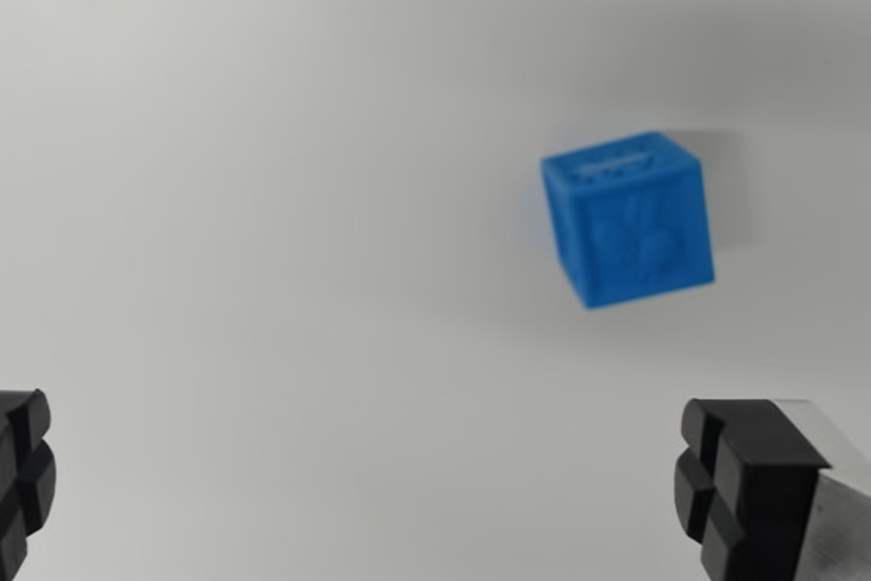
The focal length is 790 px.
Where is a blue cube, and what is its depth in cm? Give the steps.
Location: (628, 213)
Opposite edges: (615, 141), (648, 294)
Apparent size = √((648 - 615)² + (294 - 141)²) = 157 px
True size ≈ 7.1 cm
Distance from the camera = focal length × true size / apparent size = 790 × 7.1 / 157 = 35.7 cm
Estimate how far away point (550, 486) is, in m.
0.42
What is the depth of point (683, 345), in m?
0.40
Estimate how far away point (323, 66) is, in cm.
35.5
